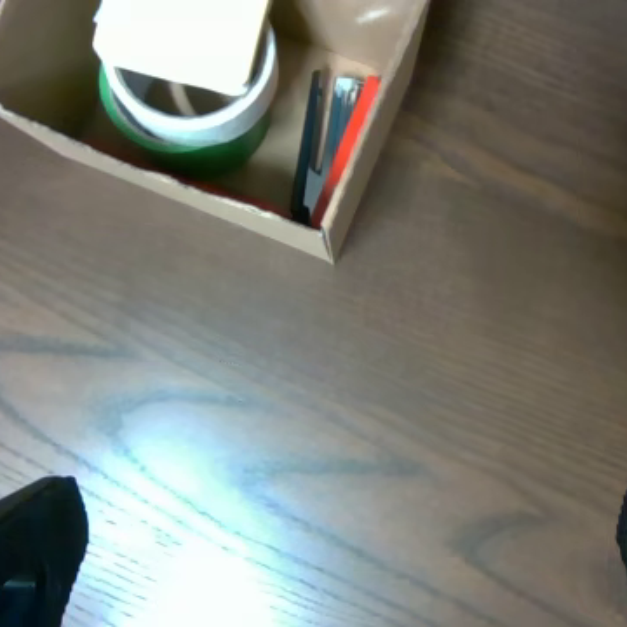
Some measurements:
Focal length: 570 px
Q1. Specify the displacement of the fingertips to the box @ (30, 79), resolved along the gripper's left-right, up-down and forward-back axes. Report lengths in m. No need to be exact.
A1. 0.17 m left; 0.06 m up; 0.25 m forward

